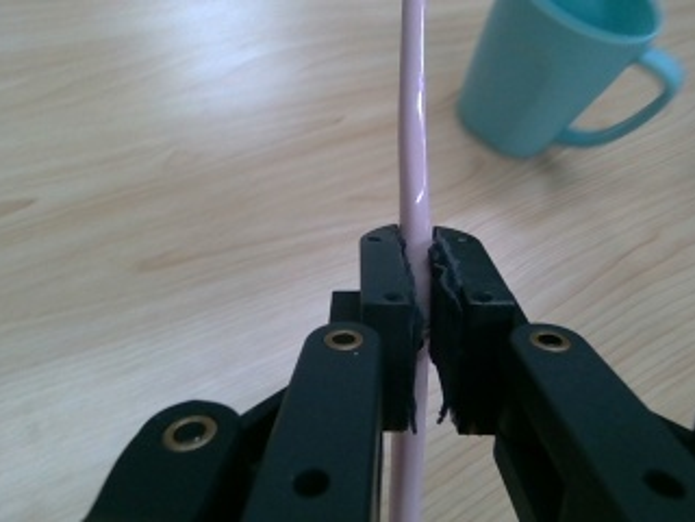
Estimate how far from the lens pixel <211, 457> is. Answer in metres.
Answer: 0.06
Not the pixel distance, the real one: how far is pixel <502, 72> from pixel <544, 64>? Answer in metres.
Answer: 0.03
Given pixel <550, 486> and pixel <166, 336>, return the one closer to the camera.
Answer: pixel <550, 486>
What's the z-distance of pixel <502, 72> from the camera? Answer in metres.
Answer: 0.27
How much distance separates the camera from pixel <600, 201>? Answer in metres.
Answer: 0.31
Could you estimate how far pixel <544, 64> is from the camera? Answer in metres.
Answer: 0.25
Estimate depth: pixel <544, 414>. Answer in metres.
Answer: 0.06
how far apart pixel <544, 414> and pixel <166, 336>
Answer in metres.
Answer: 0.19
